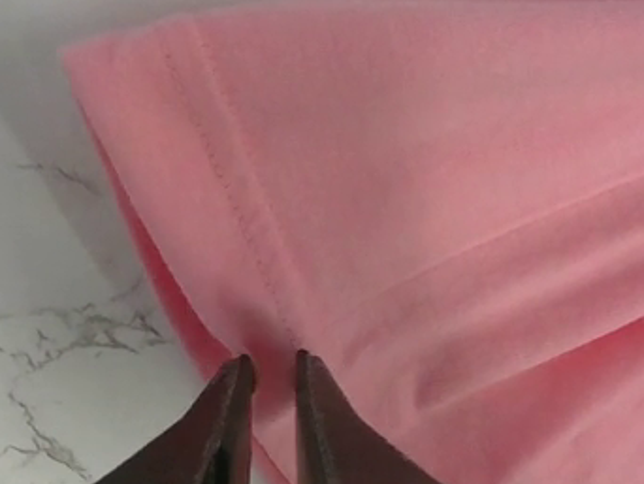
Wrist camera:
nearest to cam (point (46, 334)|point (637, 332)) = point (46, 334)
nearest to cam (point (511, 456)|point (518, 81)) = point (518, 81)
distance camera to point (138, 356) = 16.0 cm
